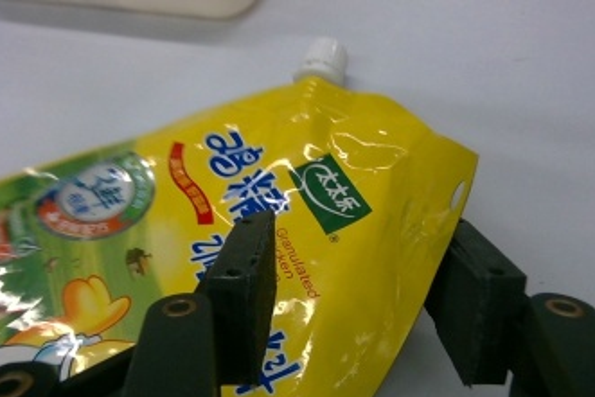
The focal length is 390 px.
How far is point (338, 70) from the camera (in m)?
0.165
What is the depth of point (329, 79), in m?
0.164
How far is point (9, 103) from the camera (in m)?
0.214
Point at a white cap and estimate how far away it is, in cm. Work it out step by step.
Position in the image: (326, 60)
Edges: (305, 58), (346, 63)
Size in pixels = sqrt((346 - 305)**2 + (63 - 58)**2) = 41 px
True size ~ 1.8 cm
Depth = focal length * true size / size in pixels = 390 * 1.8 / 41 = 17.1 cm
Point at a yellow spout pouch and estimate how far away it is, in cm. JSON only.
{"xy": [90, 238], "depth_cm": 14.0}
